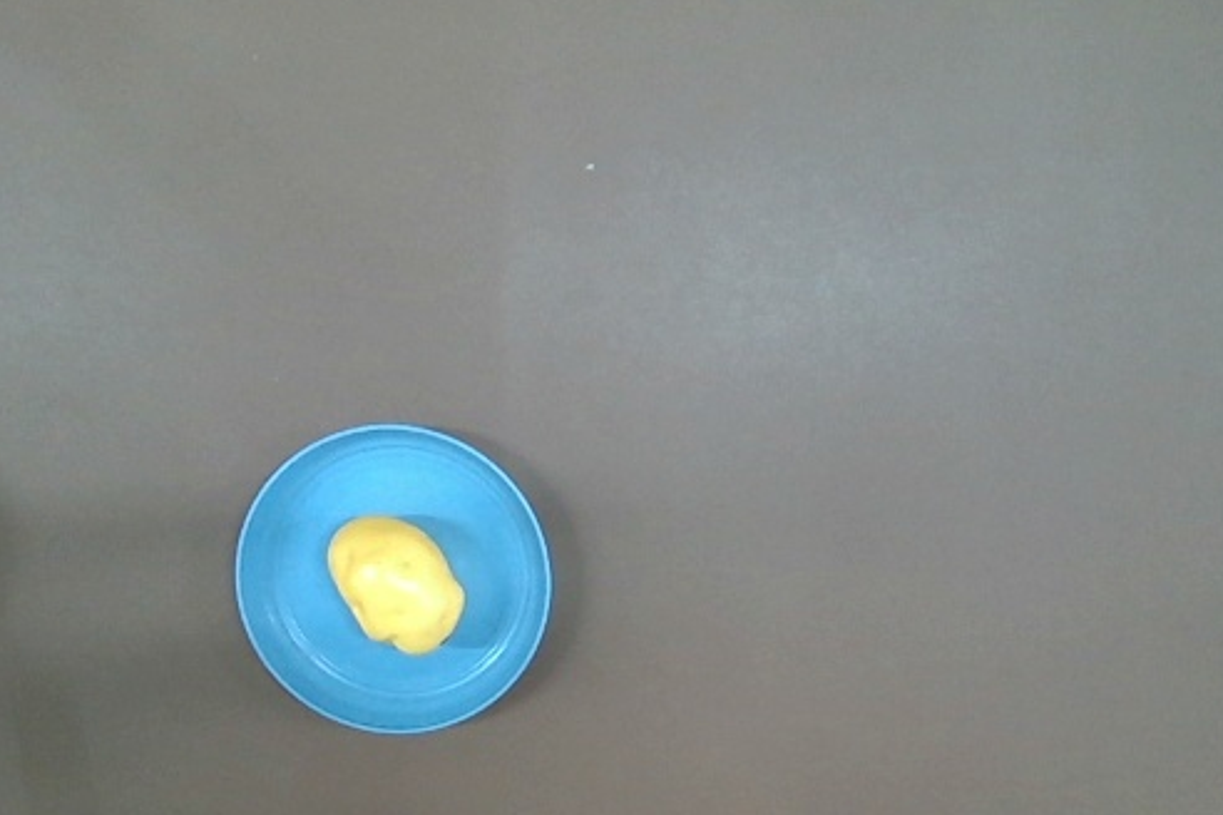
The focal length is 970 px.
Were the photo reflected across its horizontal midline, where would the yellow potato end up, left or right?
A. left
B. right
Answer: A. left
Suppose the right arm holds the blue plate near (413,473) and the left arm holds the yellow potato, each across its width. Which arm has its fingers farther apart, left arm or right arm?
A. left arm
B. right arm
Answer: B. right arm
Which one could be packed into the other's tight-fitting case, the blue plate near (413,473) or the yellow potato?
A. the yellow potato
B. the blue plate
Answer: A. the yellow potato
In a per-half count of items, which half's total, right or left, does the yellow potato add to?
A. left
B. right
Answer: A. left
